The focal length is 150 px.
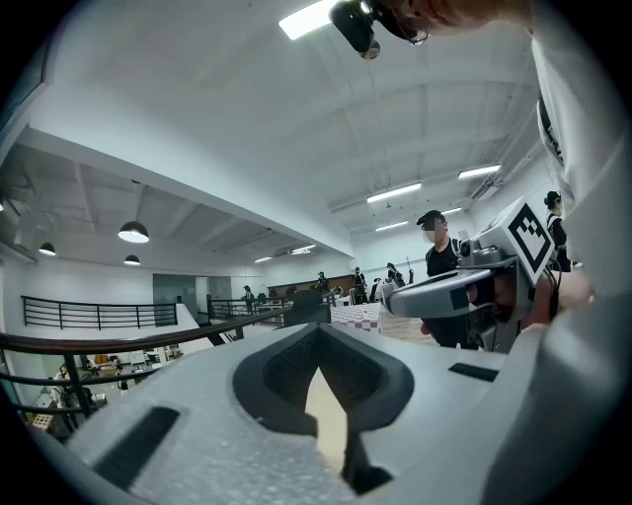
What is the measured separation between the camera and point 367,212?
553.4cm

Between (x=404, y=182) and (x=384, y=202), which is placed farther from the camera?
(x=384, y=202)

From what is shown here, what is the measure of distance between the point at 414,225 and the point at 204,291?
1018.1 cm

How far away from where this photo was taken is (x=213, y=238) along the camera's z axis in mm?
5435

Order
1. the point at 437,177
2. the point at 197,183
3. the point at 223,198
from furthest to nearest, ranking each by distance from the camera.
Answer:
the point at 437,177 > the point at 223,198 > the point at 197,183

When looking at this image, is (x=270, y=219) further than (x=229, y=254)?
No

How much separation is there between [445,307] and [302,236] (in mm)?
2808

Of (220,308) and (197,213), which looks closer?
(197,213)

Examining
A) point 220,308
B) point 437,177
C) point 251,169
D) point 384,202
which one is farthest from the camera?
point 220,308

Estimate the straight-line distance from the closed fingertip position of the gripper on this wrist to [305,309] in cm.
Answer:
148.4

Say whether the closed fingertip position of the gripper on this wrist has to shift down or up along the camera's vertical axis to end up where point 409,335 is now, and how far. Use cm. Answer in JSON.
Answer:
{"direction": "down", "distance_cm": 160.6}

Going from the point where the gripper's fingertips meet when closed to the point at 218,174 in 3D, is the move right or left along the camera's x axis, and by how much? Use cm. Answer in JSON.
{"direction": "left", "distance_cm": 103.8}

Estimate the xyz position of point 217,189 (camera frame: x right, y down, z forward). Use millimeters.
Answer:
(-987, -613, 1270)

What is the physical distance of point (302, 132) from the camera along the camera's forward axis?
7.386 feet

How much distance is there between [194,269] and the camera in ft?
17.852

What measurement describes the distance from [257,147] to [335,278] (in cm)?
583.5

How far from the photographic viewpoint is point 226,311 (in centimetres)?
577.5

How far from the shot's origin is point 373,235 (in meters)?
6.722

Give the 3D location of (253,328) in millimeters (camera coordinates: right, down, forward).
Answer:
(-2148, 2657, 4507)

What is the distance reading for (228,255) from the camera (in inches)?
252.44

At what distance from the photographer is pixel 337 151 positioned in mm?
2768

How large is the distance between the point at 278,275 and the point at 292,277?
0.642 m

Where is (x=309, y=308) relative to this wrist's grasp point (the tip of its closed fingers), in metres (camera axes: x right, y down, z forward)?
(-0.082, 0.549, 1.394)

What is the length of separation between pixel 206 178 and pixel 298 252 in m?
5.756

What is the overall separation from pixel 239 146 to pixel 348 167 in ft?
8.149

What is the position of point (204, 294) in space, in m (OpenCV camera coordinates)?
(-5.196, 2.029, 5.855)

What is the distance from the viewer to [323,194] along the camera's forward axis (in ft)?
13.890
